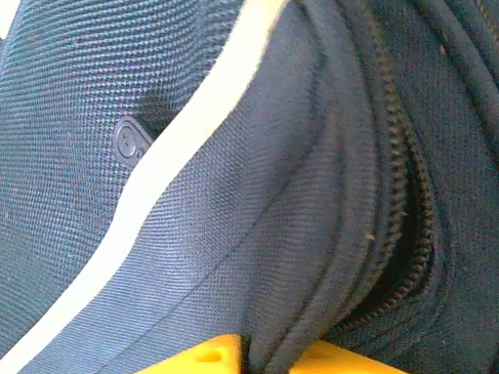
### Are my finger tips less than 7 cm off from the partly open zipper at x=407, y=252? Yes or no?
yes

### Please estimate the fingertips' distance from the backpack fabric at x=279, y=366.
1.6 cm

